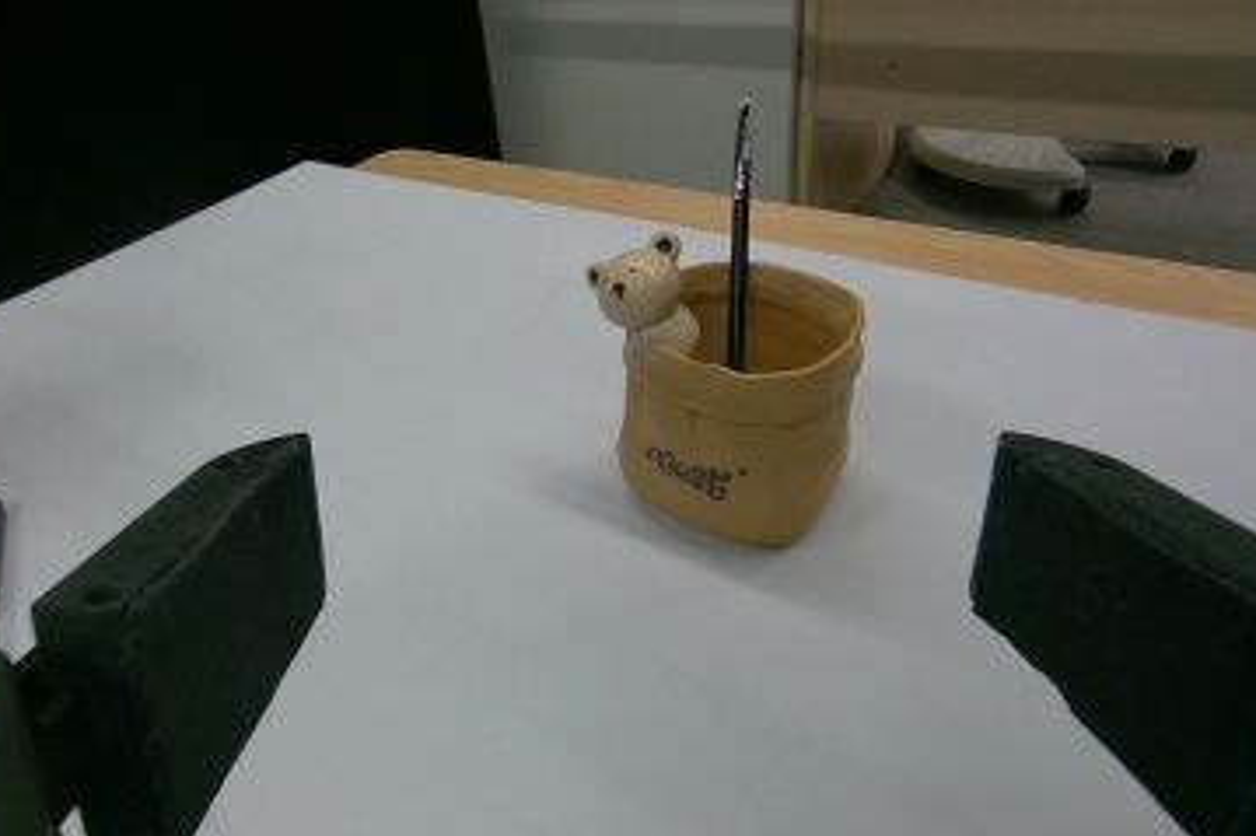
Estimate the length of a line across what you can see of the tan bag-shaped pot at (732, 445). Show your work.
True size ≈ 9.8 cm
Edge pixels: (717, 534), (760, 265)
Size in the image = sqrt((760 - 717)^2 + (534 - 265)^2) = 272 px
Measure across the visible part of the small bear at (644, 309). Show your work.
True size ≈ 2.9 cm
Edge pixels: (632, 252), (652, 344)
Size in the image = sqrt((652 - 632)^2 + (344 - 252)^2) = 94 px
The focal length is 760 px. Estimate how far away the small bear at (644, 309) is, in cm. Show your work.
Depth = focal length * true size / size in the image = 760 * 2.9 / 94 = 23.4 cm
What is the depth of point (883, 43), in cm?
130.8
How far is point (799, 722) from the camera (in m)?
0.22
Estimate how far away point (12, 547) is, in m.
0.32
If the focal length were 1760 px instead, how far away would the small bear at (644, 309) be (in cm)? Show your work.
Depth = focal length * true size / size in the image = 1760 * 2.9 / 94 = 54.3 cm
